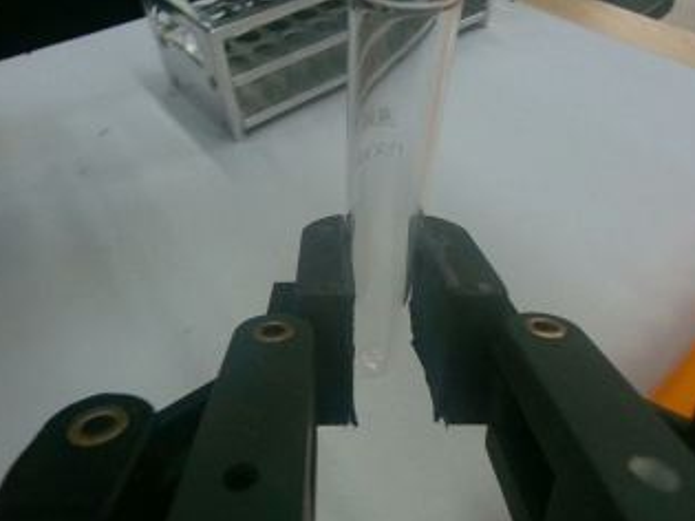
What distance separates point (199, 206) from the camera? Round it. 27 cm.
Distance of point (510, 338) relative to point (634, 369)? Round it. 17 cm.
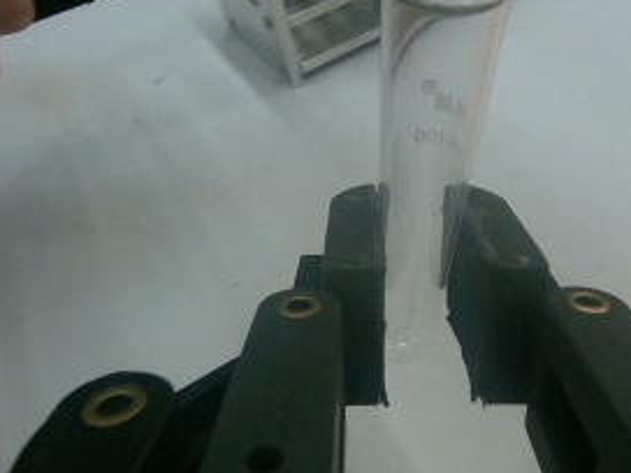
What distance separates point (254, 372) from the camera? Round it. 6 cm.
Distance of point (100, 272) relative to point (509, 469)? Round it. 19 cm.
